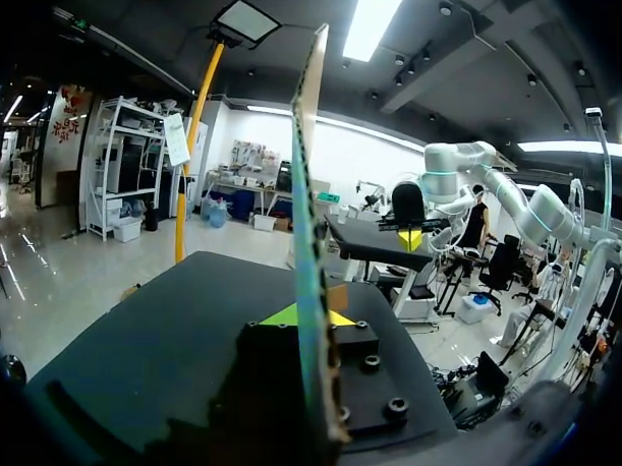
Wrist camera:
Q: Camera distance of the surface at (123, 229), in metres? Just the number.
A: 1.911
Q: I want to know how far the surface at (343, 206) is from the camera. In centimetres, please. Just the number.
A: 470.9
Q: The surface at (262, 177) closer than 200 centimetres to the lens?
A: no
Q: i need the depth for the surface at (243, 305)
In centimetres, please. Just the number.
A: 47.9
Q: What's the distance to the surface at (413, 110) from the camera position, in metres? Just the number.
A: 3.985
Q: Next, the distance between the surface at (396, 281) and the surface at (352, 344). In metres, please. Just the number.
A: 2.264
